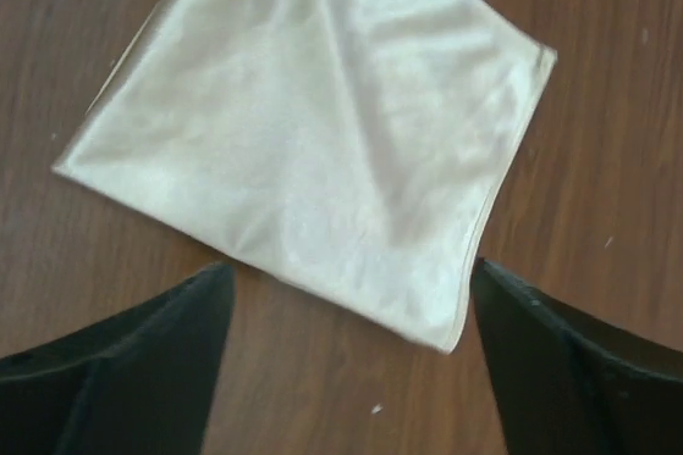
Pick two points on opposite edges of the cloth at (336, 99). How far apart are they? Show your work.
Actual size ≈ 25.5 cm
Endpoints: (153, 11), (501, 179)
Size in pixels = √((501 - 153)² + (179 - 11)²) = 386 px
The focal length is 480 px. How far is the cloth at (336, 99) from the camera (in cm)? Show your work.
Distance from the camera = focal length × actual size / size in pixels = 480 × 25.5 / 386 = 31.7 cm
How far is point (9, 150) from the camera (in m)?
0.235
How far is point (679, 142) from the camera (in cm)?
44.6
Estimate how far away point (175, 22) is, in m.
0.266
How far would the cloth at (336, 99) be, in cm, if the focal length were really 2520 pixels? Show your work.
Distance from the camera = focal length × actual size / size in pixels = 2520 × 25.5 / 386 = 166.5 cm
